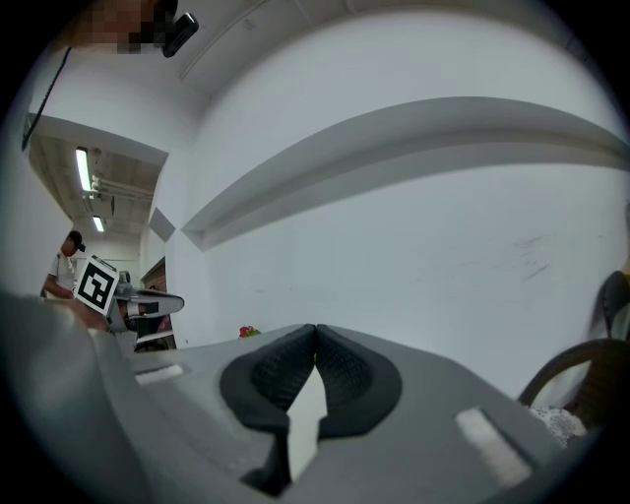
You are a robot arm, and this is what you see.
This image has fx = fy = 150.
> Depth-wise, the spot at pixel (363,293) or the spot at pixel (250,200): which comes first? Use a full sentence.
Comparing how far the spot at pixel (363,293) and the spot at pixel (250,200) are from the camera, the nearer is the spot at pixel (363,293).
> Work out which of the spot at pixel (395,143) and the spot at pixel (241,125) is closer to the camera. Use a full sentence.
Out of the spot at pixel (395,143) and the spot at pixel (241,125), closest to the camera is the spot at pixel (395,143).
> What's the as-the-crow-flies distance from the spot at pixel (225,164) to the spot at pixel (363,293)? In centimetres, please. Use a full sentence.
The spot at pixel (225,164) and the spot at pixel (363,293) sit about 77.9 centimeters from each other.
> whether the spot at pixel (225,164) is farther from the viewer than the spot at pixel (370,153)
Reply YES or NO.
YES
